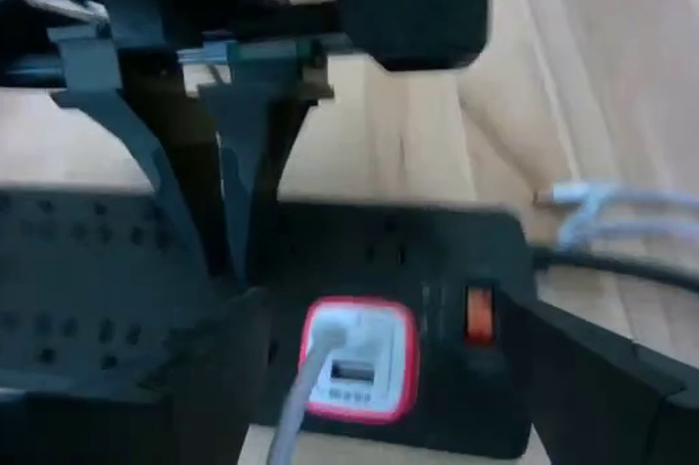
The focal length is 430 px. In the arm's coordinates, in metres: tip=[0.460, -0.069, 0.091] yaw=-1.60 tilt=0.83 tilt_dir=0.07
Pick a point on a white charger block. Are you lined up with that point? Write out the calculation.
White charger block: pixel (366, 383)
Going straight down, the gripper lands at: (387, 324)
Offset right in the picture ≈ -0.007 m
Offset up in the picture ≈ -0.016 m
Picture right, in the arm's axes = (cos(yaw), sin(yaw)) = (cos(-1.60), sin(-1.60)) = (-0.029, -1.000)
Picture up, in the arm's axes = (-sin(yaw), cos(yaw)) = (1.000, -0.029)
Move = offset right * picture right + offset up * picture up = -0.007 * (-0.029, -1.000) + (-0.016) * (1.000, -0.029) = (-0.016, 0.007) m
New position = tip + move = (0.460, -0.069) + (-0.016, 0.007) = (0.444, -0.062) m
Distance to move = sqrt((-0.016)^2 + 0.007^2) = 0.017 m
Lined up (within 0.02 m)? 0.017 < 0.02, so yes
